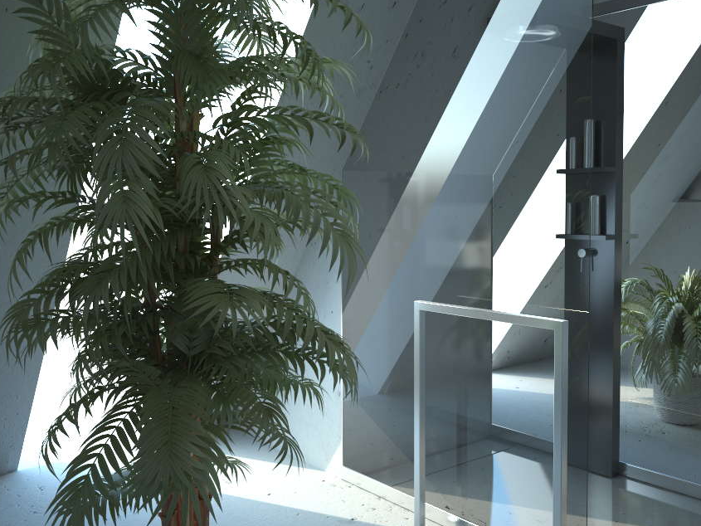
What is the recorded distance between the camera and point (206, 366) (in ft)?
5.64

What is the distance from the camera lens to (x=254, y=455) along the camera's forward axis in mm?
3603

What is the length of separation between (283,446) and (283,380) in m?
0.38

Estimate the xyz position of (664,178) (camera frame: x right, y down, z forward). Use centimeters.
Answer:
(132, -35, 311)

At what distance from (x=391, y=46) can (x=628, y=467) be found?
2.10m

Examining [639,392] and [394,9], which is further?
[639,392]

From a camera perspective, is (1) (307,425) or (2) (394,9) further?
(1) (307,425)

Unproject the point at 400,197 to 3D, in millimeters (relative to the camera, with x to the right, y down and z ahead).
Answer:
(196, -261, 2904)

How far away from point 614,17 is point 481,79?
108 centimetres

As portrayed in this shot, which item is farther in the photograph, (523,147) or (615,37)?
(615,37)

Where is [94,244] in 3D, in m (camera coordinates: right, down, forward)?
(-0.63, -0.05, 1.80)

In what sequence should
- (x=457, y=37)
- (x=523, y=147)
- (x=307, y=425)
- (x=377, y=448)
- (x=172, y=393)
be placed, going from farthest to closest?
(x=307, y=425)
(x=377, y=448)
(x=457, y=37)
(x=523, y=147)
(x=172, y=393)

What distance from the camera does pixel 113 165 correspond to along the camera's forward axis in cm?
142

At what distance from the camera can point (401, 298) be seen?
9.62ft

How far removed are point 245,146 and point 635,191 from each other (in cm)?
203

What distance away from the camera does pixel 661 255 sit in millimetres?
3142

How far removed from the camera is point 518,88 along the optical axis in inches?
95.9

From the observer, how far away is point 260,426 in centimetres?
152

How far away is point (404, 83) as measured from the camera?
2.85 metres

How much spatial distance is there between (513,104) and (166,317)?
1.40 m

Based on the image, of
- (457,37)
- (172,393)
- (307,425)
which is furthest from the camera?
(307,425)

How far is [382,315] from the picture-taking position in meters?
3.02

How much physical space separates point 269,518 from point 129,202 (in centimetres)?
185
